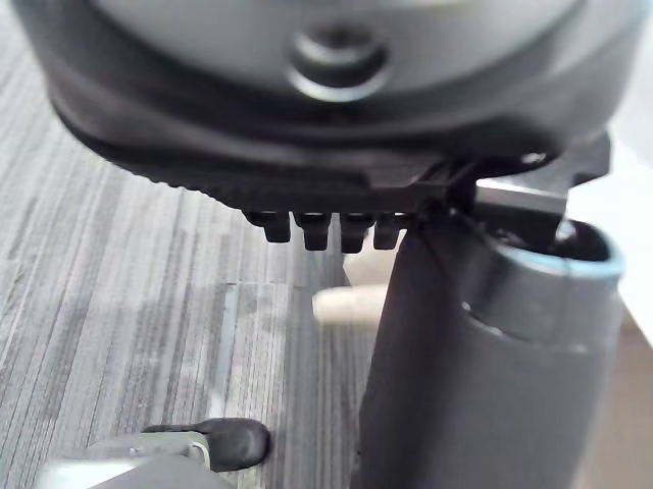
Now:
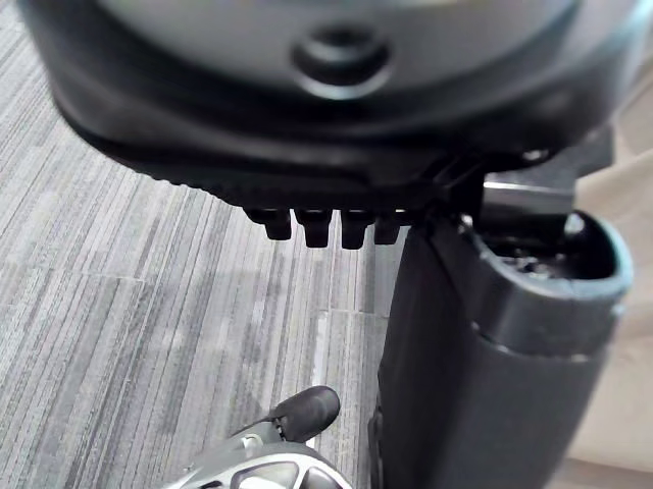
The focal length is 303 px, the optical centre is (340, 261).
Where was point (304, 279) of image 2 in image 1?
[209, 253]
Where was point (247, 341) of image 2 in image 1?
[142, 320]
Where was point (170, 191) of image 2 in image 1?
[53, 167]
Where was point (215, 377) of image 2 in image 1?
[104, 359]
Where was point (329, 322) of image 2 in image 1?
[236, 295]
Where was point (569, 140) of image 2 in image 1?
on the gripper
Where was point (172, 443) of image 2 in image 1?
[55, 429]
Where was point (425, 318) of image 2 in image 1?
on the gripper
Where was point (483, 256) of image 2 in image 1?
moved
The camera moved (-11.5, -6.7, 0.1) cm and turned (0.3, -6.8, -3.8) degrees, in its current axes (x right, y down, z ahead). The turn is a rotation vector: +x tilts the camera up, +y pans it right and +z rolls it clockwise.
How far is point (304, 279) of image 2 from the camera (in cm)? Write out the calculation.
Same point in image 1: (209, 253)
Lens distortion: small
With the camera's turn undone = (209, 253) rotated by (-0.3, 6.8, 3.8) degrees = (250, 248)
Parallax in x = 250 - 304 = -54 px
Pixels from centre = 250 - 340 = -90 px
Depth = (focal length · move right - pixels from centre · move ahead) / parallax = (303 · (-11.5) - (-90) · 0.1) / (-54) = (-3484.5 - (-9)) / (-54) = -3475.5 / (-54) = 64.4 cm
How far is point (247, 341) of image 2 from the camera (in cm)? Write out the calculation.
Same point in image 1: (142, 320)
Lens distortion: small
With the camera's turn undone = (142, 320) rotated by (-0.3, 6.8, 3.8) degrees = (186, 306)
Parallax in x = 186 - 247 = -61 px
Pixels from centre = 186 - 340 = -154 px
Depth = (focal length · move right - pixels from centre · move ahead) / parallax = (303 · (-11.5) - (-154) · 0.1) / (-61) = (-3484.5 - (-15.4)) / (-61) = -3469.1 / (-61) = 56.9 cm
